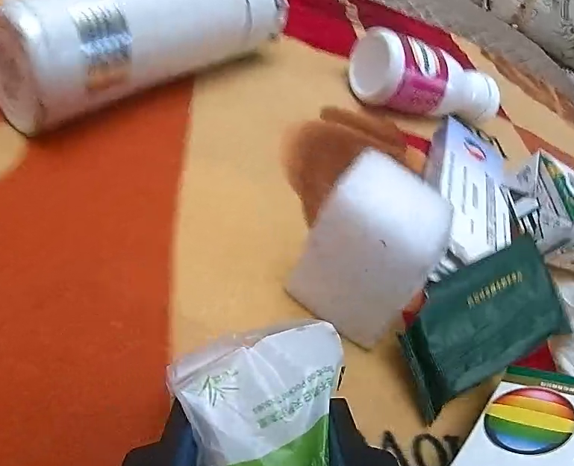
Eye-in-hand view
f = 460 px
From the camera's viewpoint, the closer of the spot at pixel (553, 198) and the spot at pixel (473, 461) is the spot at pixel (473, 461).
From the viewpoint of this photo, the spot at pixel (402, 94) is 30 centimetres away.
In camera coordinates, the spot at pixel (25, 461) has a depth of 11 centimetres.
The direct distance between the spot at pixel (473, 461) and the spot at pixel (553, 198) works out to 16 centimetres.
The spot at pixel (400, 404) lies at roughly 17 centimetres from the camera.
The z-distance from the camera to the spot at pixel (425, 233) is 14 centimetres.
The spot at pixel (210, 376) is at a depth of 11 centimetres.
